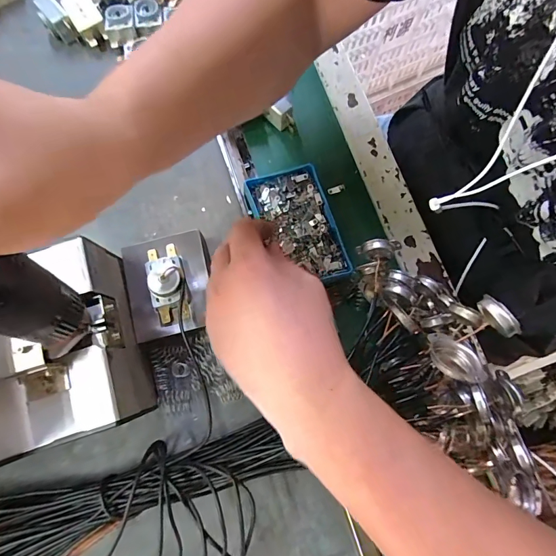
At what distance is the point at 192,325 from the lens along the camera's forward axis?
0.994 ft

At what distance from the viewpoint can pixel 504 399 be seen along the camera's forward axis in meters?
0.264

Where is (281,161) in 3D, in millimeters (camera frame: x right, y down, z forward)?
(4, -121, 392)

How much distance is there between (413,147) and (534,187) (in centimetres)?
15.8

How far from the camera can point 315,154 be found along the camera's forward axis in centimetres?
39.2

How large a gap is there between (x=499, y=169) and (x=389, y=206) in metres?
0.104

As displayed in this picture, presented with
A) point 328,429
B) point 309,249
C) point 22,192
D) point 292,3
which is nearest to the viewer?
point 22,192

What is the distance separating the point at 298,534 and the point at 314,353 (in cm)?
17.3

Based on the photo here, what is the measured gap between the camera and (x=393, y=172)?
0.387 meters

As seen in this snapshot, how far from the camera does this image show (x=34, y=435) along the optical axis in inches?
9.30

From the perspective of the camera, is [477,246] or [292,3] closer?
[292,3]

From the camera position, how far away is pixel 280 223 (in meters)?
0.359

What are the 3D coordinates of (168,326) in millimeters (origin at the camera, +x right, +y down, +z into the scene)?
(-86, 38, 304)

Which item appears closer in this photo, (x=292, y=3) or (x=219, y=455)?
(x=292, y=3)

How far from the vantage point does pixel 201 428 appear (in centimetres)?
31.2

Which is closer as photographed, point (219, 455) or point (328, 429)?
point (328, 429)

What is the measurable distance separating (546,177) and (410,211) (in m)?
0.133

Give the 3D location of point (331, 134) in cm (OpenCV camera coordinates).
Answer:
(5.6, -15.1, 39.5)

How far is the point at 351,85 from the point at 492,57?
182mm

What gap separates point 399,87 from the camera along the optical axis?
0.888m

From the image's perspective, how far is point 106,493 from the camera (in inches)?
10.90

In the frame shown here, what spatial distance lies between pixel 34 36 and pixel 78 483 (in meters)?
0.425

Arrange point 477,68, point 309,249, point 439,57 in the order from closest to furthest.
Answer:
point 477,68 < point 309,249 < point 439,57
